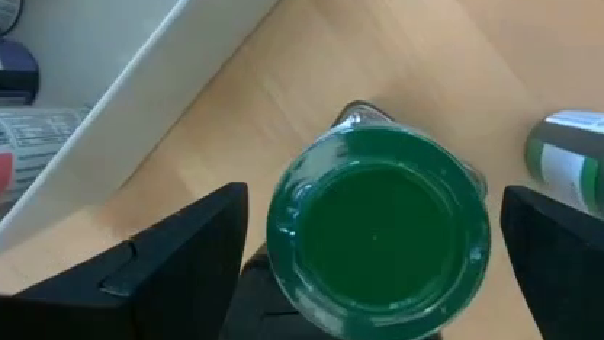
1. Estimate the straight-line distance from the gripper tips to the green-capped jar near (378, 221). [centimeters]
1.8cm
